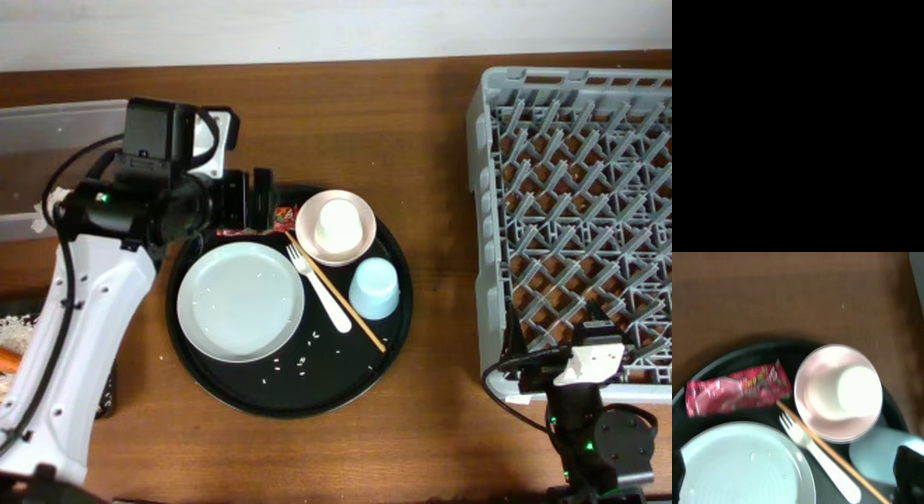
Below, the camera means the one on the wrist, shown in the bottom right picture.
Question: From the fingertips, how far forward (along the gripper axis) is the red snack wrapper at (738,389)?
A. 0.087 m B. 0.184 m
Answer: B

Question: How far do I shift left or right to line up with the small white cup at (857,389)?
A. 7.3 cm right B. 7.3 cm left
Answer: A

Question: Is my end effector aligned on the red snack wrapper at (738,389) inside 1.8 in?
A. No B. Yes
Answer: A

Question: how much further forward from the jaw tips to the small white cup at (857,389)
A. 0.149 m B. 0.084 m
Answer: A

